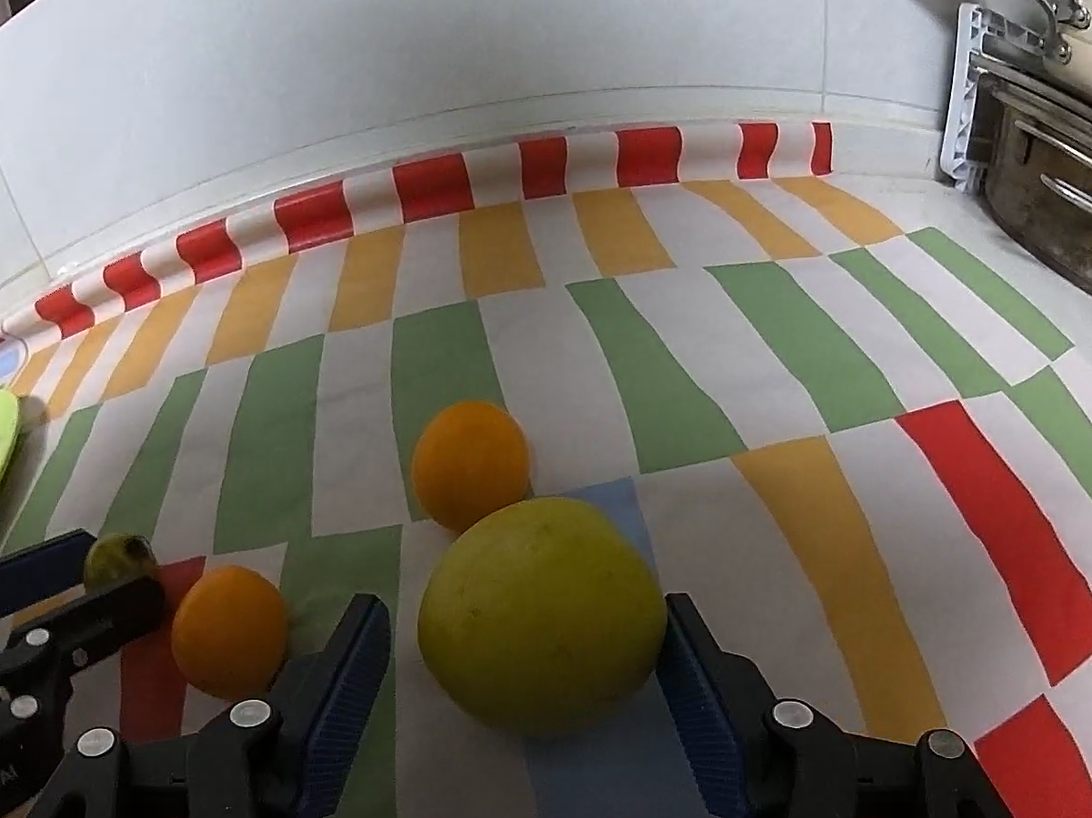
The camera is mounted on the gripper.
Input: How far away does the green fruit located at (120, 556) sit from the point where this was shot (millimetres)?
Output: 139 millimetres
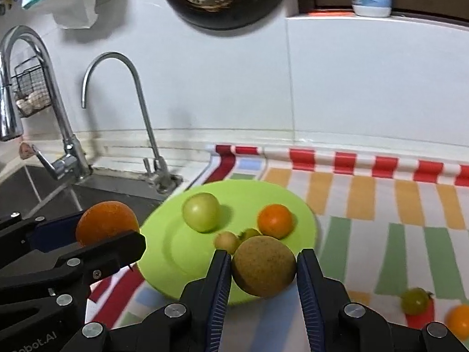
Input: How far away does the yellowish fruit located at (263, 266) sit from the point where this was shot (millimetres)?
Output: 114 millimetres
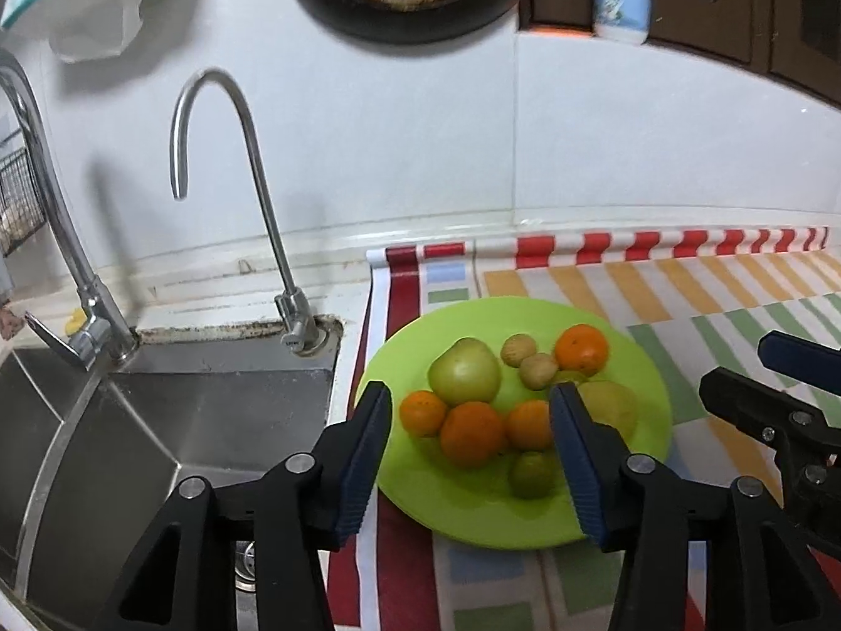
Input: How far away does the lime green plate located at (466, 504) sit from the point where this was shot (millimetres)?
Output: 196 millimetres
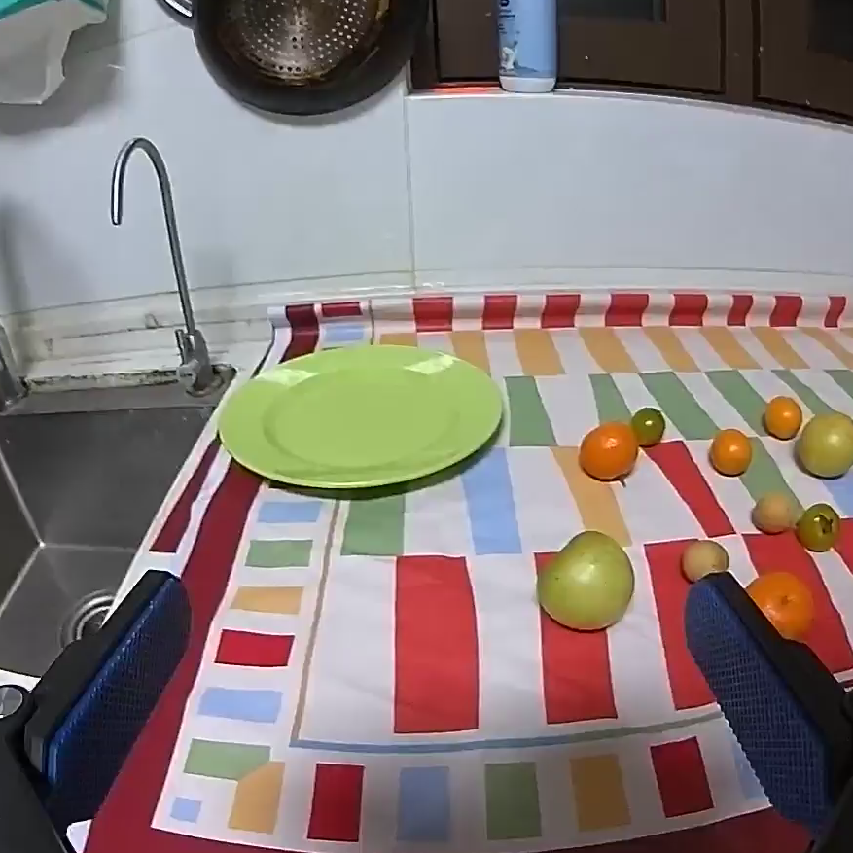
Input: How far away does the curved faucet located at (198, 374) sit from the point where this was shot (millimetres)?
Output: 554 millimetres
